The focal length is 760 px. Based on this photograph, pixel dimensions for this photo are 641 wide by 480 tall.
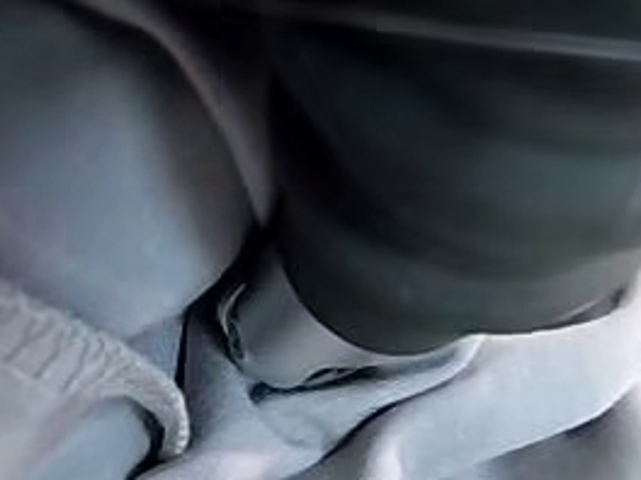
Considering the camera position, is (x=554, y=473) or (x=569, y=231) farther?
(x=554, y=473)

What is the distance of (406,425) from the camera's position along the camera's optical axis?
0.329 ft

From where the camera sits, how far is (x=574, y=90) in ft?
0.235

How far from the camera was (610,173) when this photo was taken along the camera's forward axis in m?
0.078

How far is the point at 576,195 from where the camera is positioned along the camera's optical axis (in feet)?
0.261

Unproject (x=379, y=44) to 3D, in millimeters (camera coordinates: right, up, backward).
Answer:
(5, 18, -74)

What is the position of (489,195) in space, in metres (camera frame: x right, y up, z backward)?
(0.017, 0.004, -0.080)

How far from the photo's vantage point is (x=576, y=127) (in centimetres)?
7.5

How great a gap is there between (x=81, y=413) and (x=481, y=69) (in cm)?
5.5

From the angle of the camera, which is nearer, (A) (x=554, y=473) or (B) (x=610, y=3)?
(B) (x=610, y=3)

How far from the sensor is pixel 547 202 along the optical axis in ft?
0.261

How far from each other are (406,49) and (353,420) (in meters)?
0.049

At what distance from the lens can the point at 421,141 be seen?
7.8 cm

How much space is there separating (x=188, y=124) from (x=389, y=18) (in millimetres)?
27

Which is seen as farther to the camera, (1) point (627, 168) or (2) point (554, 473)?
(2) point (554, 473)

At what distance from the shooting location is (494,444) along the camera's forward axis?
0.105 m

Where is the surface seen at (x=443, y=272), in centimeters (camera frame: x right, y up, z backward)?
(1.4, -0.4, -8.7)

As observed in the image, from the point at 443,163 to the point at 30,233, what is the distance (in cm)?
4.3

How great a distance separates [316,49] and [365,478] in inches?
2.17

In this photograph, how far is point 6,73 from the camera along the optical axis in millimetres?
78
